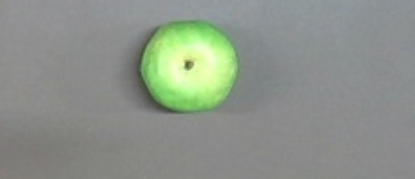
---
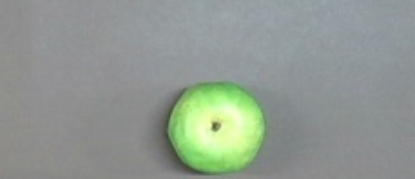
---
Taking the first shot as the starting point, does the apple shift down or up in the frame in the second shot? Down.
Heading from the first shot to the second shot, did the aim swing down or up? Up.
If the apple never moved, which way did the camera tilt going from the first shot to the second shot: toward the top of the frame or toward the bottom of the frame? Toward the top of the frame.
